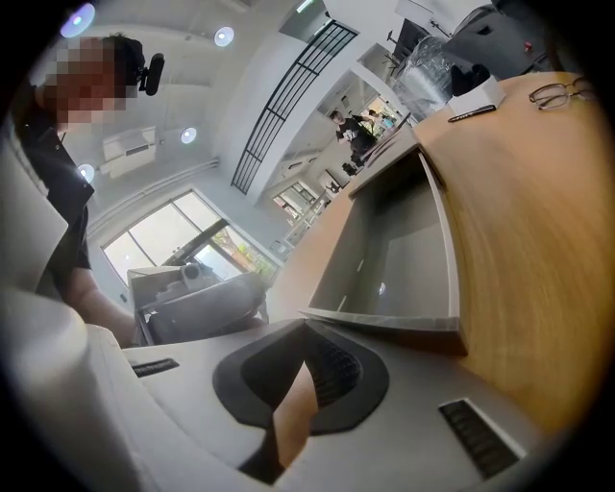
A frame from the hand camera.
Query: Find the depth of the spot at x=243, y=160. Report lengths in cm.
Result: 477.0 centimeters
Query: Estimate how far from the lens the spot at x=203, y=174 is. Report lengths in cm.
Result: 481.5 centimeters
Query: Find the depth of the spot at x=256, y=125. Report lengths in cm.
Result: 382.2 centimeters
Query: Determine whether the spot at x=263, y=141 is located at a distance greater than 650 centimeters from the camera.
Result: no
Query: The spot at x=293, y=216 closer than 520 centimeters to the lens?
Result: no
